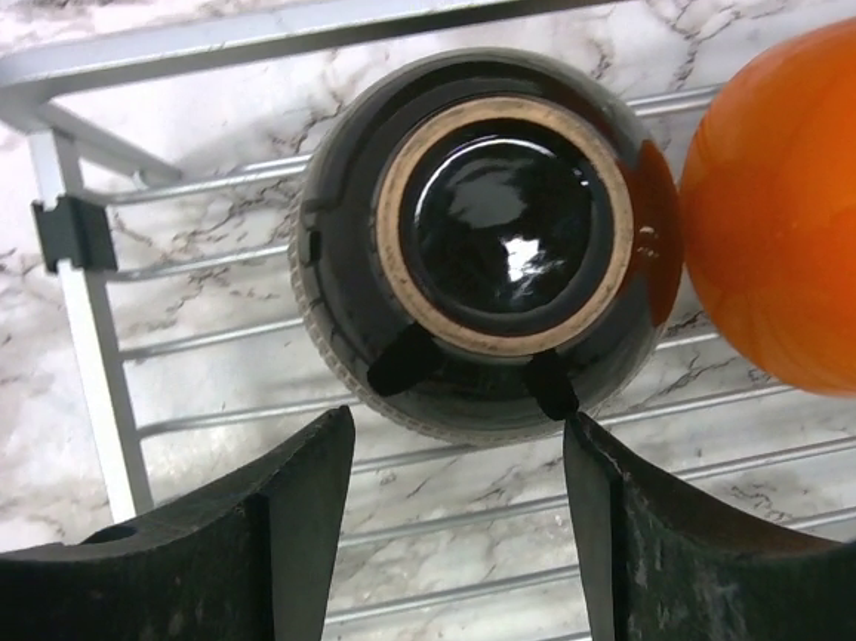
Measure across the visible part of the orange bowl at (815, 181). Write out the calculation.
Real size ≈ 10.2 cm
Edges: (813, 33), (813, 391)
Size in the image = 391 - 33 = 358 px
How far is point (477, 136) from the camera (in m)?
0.12
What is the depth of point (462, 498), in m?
0.23
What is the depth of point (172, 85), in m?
0.22
